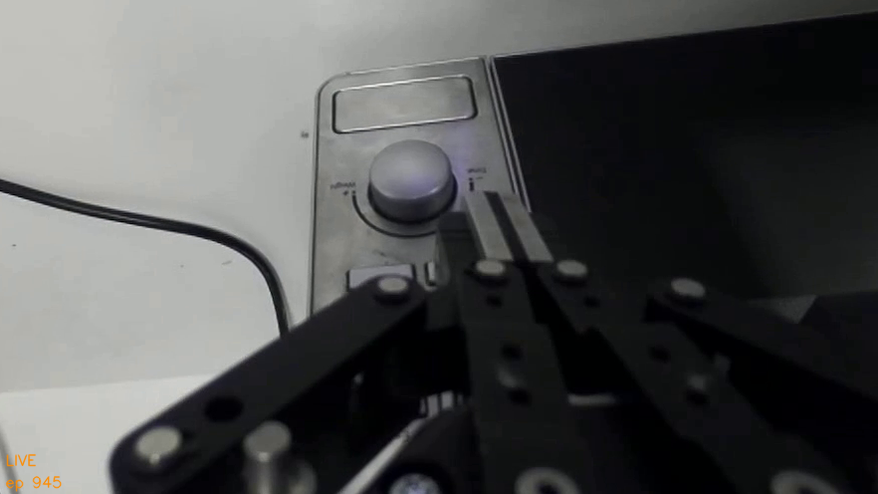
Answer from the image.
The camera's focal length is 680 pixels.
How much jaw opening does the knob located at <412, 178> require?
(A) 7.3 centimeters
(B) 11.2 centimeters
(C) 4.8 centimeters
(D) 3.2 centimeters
(D) 3.2 centimeters
